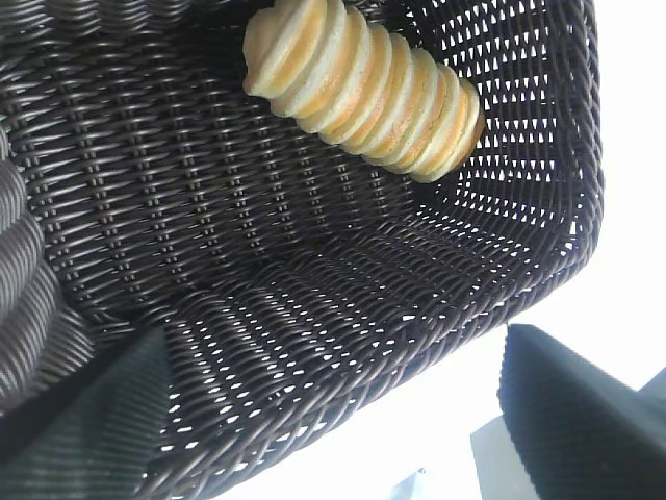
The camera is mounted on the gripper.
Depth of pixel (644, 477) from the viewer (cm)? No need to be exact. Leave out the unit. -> 8
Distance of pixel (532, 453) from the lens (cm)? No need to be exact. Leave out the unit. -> 11
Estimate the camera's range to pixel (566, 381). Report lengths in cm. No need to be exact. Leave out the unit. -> 10
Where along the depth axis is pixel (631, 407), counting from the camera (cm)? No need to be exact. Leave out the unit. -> 9
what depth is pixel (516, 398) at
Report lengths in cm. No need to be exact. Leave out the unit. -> 12
